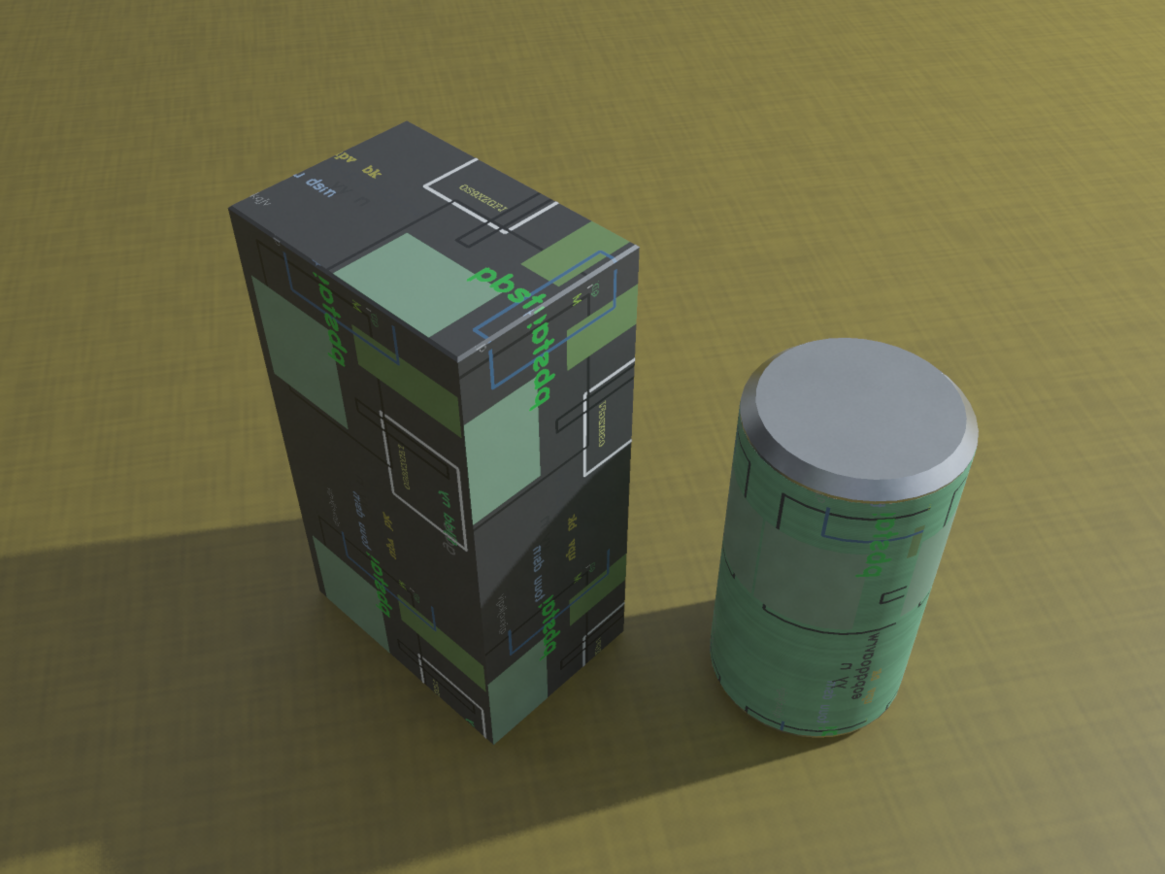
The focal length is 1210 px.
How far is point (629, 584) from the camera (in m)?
0.447
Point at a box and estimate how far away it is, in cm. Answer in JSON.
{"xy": [451, 411], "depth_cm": 29.6}
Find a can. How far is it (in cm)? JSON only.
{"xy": [835, 530], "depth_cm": 32.6}
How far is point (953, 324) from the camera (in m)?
0.555
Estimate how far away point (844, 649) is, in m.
0.362
